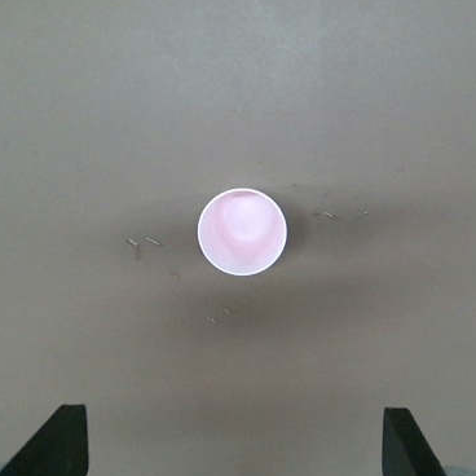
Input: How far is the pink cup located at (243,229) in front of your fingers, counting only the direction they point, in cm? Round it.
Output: Around 34 centimetres
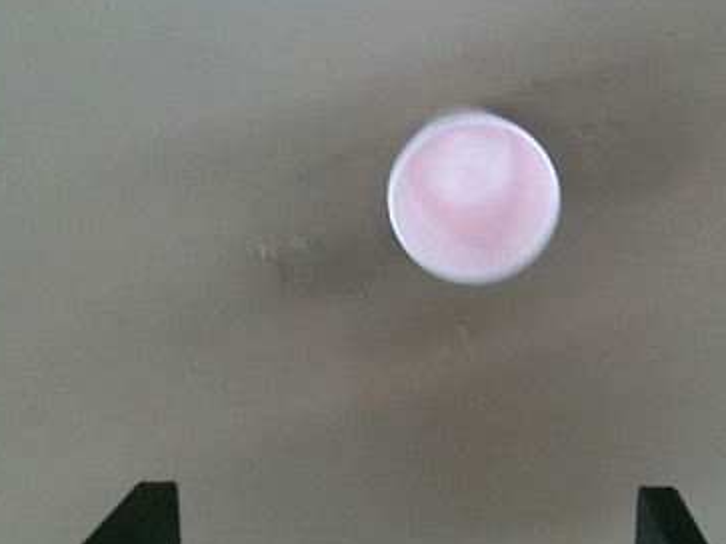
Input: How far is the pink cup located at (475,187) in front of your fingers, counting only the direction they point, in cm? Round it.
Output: Around 26 centimetres
